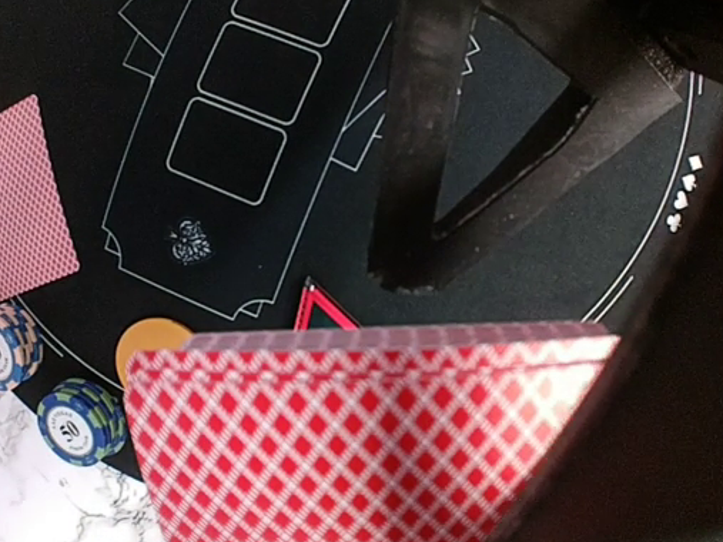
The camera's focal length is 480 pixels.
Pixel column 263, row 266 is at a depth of 7.9 in.
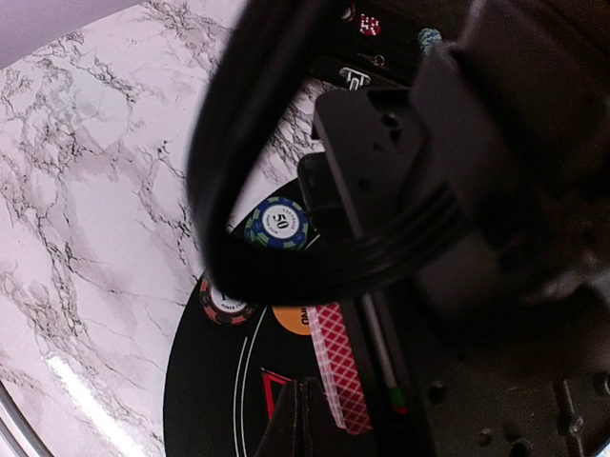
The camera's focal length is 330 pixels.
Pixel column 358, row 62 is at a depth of 14.8 in.
